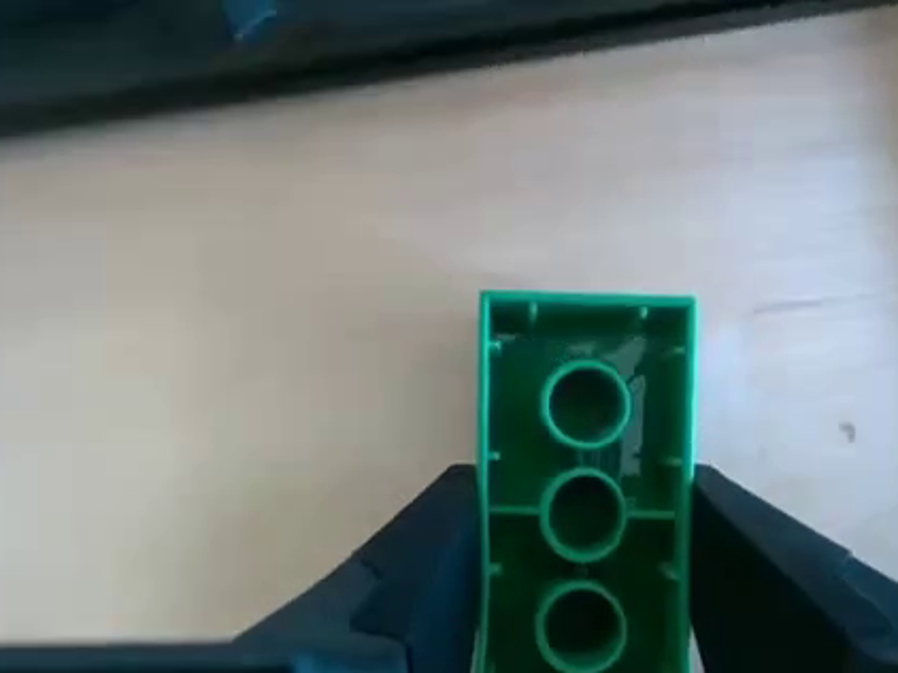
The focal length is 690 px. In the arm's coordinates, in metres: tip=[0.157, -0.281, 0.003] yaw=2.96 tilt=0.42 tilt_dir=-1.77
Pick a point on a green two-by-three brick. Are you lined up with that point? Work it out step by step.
Green two-by-three brick: at (584, 522)
Going straight down, the gripper lands at: (578, 493)
Gap right in the image: about 0.000 m
Gap up in the image: about -0.003 m
Image right, in the arm's axes = (cos(yaw), sin(yaw)) = (cos(2.96), sin(2.96)) = (-0.984, 0.181)
Image up, in the arm's axes = (-sin(yaw), cos(yaw)) = (-0.181, -0.984)
Move = gap right * image right + gap up * image up = 0.000 * (-0.984, 0.181) + (-0.003) * (-0.181, -0.984) = (0.001, 0.003) m
New position = tip + move = (0.157, -0.281) + (0.001, 0.003) = (0.158, -0.278) m
Distance to move = sqrt(0.001^2 + 0.003^2) = 0.003 m
Lined up (within 0.02 m)? 0.003 < 0.02, so yes
